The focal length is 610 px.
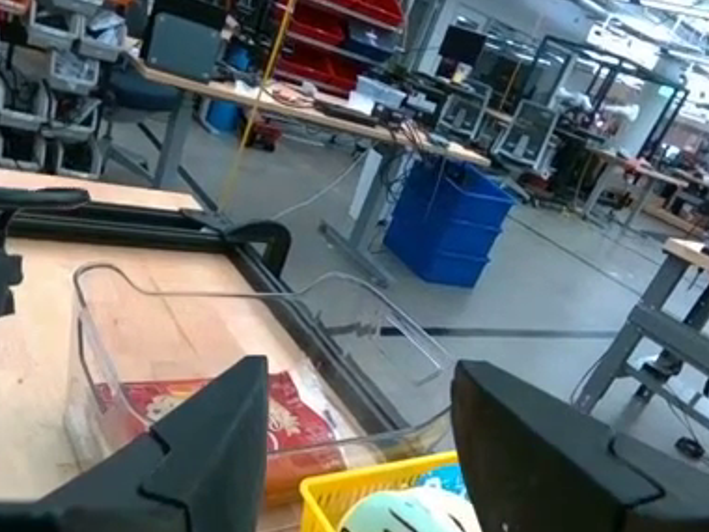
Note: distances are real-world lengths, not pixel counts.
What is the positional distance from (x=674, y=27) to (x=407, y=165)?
349.7cm

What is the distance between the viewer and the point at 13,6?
1.78 m

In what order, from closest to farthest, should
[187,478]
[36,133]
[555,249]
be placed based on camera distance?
[187,478] → [36,133] → [555,249]

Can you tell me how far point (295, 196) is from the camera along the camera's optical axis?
3896mm

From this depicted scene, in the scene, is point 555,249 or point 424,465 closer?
point 424,465

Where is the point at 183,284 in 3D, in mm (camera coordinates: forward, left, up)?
(631, 183, -20)

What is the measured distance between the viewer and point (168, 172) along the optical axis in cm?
257.2

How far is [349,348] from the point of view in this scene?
0.58 metres

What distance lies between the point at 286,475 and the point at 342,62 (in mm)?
3485

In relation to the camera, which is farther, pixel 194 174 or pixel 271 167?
pixel 271 167

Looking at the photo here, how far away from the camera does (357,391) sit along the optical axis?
1.765ft

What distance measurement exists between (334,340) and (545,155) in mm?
5507

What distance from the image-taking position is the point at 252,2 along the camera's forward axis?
10.408 ft

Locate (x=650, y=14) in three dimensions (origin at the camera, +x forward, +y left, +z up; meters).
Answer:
(5.514, -2.551, 2.191)

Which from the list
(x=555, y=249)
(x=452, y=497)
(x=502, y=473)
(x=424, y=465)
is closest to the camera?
(x=502, y=473)

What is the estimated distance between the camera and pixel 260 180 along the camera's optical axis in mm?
3924

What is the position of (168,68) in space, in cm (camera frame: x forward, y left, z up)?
(207.7, 65.5, 69.5)

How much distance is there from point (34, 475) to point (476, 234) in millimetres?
3210

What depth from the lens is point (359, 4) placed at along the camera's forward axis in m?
3.51

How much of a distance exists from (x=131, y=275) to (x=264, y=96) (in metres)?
1.91

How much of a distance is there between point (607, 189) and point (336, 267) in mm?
3789

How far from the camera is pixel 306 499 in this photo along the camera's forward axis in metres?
0.34

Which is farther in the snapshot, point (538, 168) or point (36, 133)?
point (538, 168)
